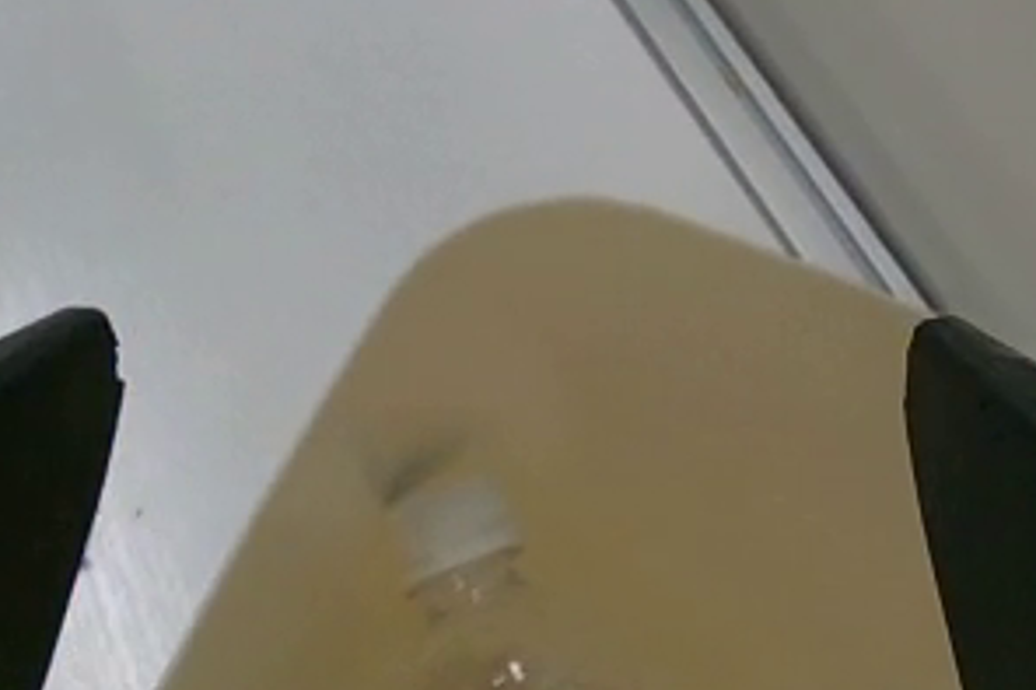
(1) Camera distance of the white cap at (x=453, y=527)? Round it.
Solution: 34 cm
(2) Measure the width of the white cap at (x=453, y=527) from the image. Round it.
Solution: 3 cm
